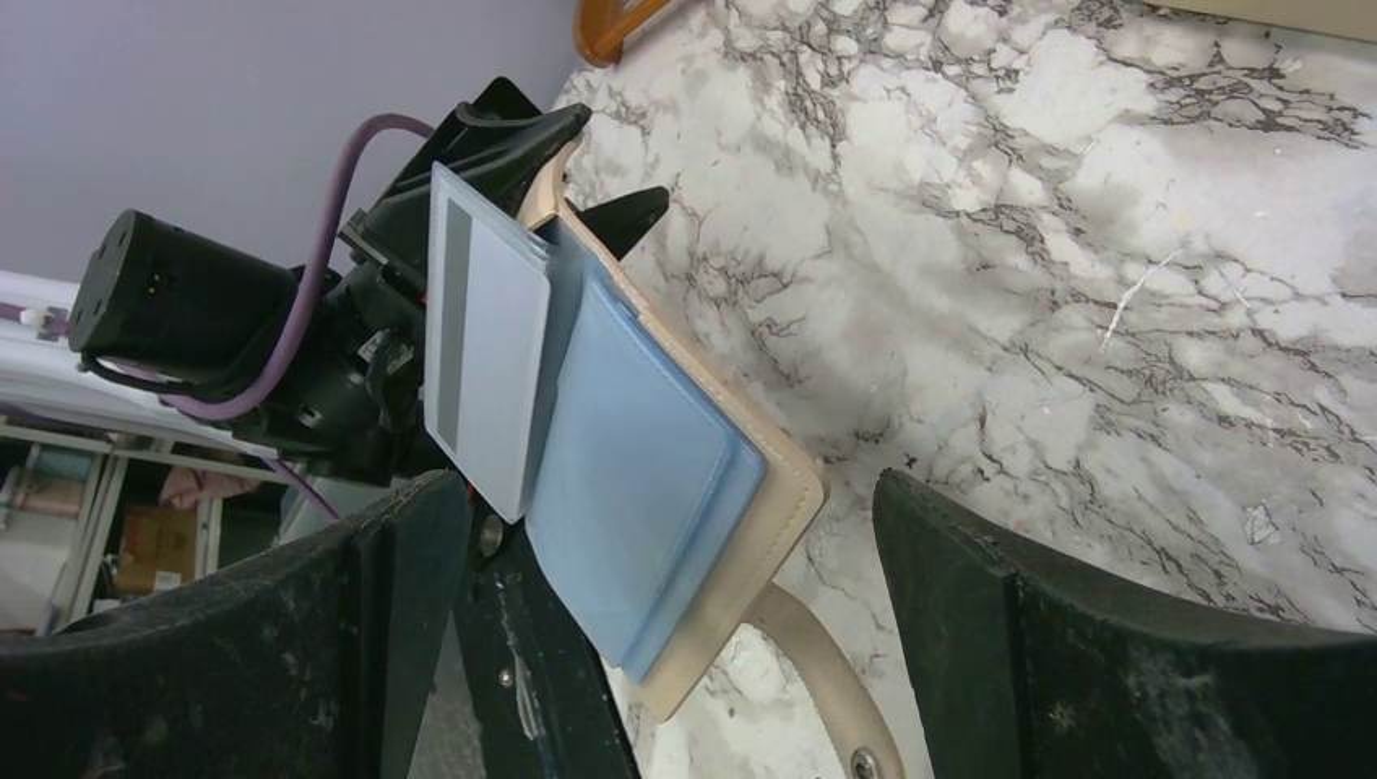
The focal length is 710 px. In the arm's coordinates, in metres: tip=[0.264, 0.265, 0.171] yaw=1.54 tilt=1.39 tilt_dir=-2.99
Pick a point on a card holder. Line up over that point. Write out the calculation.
Card holder: at (651, 469)
Going straight down, the gripper lands at: (681, 486)
Offset right in the picture ≈ -0.009 m
Offset up in the picture ≈ 0.006 m
Picture right, in the arm's axes = (cos(yaw), sin(yaw)) = (cos(1.54), sin(1.54)) = (0.031, 1.000)
Picture up, in the arm's axes = (-sin(yaw), cos(yaw)) = (-1.000, 0.031)
Move = offset right * picture right + offset up * picture up = -0.009 * (0.031, 1.000) + 0.006 * (-1.000, 0.031) = (-0.006, -0.009) m
New position = tip + move = (0.264, 0.265) + (-0.006, -0.009) = (0.258, 0.256) m
Length of the move = sqrt((-0.006)^2 + (-0.009)^2) = 0.011 m
Lined up before the move (within 0.02 m)? 0.011 < 0.02, so yes
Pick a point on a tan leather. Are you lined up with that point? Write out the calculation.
Tan leather: at (858, 731)
Going straight down, the gripper lands at: (681, 486)
Offset right in the picture ≈ 0.007 m
Offset up in the picture ≈ -0.049 m
Picture right, in the arm's axes = (cos(yaw), sin(yaw)) = (cos(1.54), sin(1.54)) = (0.031, 1.000)
Picture up, in the arm's axes = (-sin(yaw), cos(yaw)) = (-1.000, 0.031)
Move = offset right * picture right + offset up * picture up = 0.007 * (0.031, 1.000) + (-0.049) * (-1.000, 0.031) = (0.049, 0.005) m
New position = tip + move = (0.264, 0.265) + (0.049, 0.005) = (0.313, 0.270) m
Length of the move = sqrt(0.049^2 + 0.005^2) = 0.049 m
Lined up (within 0.02 m)? 0.049 >= 0.02, so no
